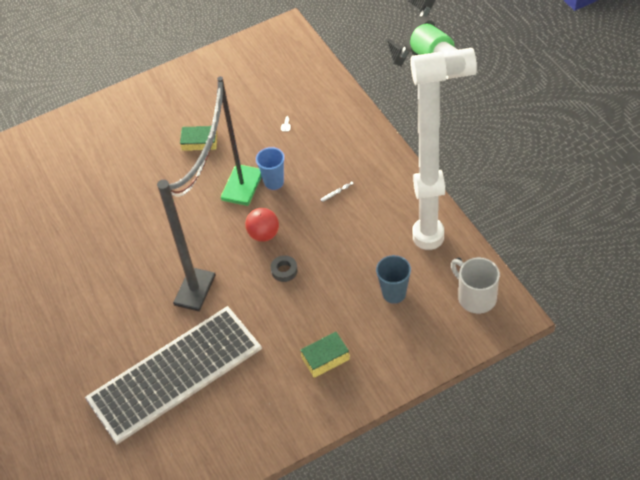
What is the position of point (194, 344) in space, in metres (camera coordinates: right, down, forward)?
(-0.267, 0.223, 2.261)

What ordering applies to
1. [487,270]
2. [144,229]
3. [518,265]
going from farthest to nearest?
[518,265] > [144,229] > [487,270]

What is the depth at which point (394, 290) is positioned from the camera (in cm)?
225.1

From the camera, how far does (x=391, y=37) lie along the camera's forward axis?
4136mm

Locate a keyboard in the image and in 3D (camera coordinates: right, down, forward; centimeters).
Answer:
(172,374), at (-30.9, 28.1, 222.2)

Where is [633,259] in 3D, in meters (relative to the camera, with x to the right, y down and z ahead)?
(1.016, 0.063, 3.440)

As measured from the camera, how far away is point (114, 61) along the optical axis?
417.0 centimetres

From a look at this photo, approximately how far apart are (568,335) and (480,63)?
3.994 ft

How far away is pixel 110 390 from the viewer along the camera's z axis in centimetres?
221.0

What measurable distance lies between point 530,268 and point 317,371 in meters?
1.439

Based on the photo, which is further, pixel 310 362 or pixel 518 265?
pixel 518 265

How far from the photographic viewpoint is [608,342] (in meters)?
3.266

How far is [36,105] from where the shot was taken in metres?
4.057

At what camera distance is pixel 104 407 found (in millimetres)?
2187

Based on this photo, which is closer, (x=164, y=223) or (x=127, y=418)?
(x=127, y=418)

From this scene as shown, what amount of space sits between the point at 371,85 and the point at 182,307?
6.148ft

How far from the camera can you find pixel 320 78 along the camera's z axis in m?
2.728

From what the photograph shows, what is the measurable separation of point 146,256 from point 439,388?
2.424 feet
